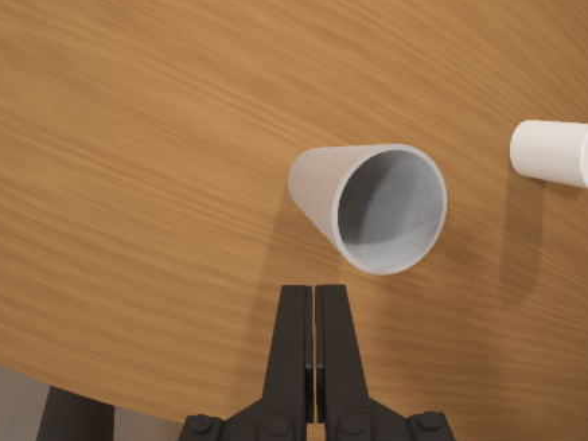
Between the point at column 88, row 16 and the cylinder at column 563, row 152, the lens is nearest to the point at column 88, row 16.
The range offset of the cup at column 373, row 202 beyond the point at column 296, row 386 is 19.6 cm.
The camera sees the point at column 358, row 191 at a depth of 30.8 cm.
The distance between the lens and the point at column 249, row 114 is 29.2 cm.
The camera depth at the point at column 467, row 418 is 43.8 cm.
The estimated depth of the point at column 170, row 96 from the camera is 27.3 cm.
The picture puts the point at column 132, row 269 at a depth of 29.1 cm.
